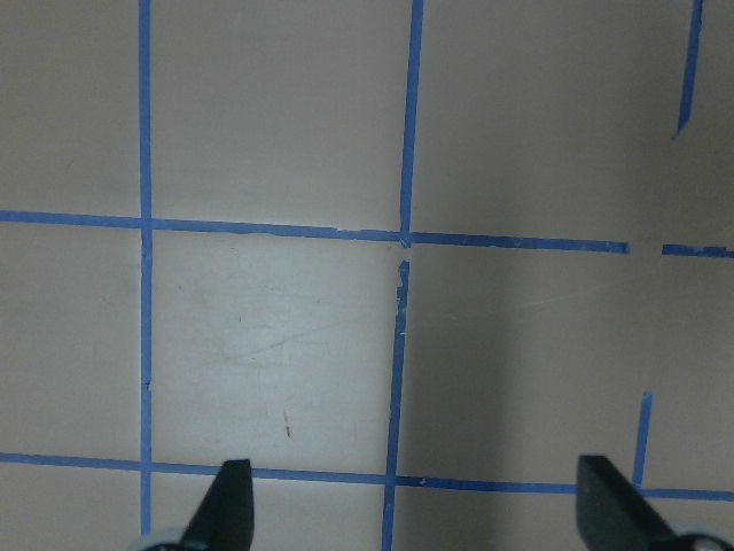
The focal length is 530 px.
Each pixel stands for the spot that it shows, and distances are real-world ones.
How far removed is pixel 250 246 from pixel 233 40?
0.596 ft

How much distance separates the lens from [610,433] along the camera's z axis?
0.51m

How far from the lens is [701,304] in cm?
49.2

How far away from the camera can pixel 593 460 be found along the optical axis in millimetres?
138

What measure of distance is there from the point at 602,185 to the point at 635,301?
0.11 meters

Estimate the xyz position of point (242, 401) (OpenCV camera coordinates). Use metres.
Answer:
(-0.123, 0.119, 0.512)

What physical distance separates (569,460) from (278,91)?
0.44 m

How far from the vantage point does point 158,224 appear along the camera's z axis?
19.35 inches

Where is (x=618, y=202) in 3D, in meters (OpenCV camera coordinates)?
(0.225, -0.068, 0.481)

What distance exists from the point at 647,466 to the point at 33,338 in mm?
603

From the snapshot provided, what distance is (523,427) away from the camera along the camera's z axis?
511 millimetres

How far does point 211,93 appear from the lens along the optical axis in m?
0.47

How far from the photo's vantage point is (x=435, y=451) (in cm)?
51.6

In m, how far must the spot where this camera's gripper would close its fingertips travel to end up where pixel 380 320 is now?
0.34

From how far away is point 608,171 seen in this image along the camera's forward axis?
47.7 centimetres

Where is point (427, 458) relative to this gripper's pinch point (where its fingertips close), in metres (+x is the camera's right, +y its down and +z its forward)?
(0.043, 0.118, 0.356)

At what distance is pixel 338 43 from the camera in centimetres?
46.7

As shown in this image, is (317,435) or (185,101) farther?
(317,435)

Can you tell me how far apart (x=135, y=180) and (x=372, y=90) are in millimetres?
230

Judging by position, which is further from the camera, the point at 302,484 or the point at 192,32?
the point at 302,484

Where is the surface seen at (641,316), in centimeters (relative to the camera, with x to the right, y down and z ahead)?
(25.3, 3.6, 49.5)

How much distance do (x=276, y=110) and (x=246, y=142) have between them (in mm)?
40

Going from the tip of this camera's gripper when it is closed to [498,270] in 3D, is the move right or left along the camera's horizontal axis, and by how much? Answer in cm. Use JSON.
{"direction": "right", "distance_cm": 10.6}

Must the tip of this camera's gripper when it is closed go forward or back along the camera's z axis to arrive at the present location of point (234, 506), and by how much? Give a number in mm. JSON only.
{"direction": "back", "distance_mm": 33}

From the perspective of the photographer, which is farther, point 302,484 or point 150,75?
point 302,484
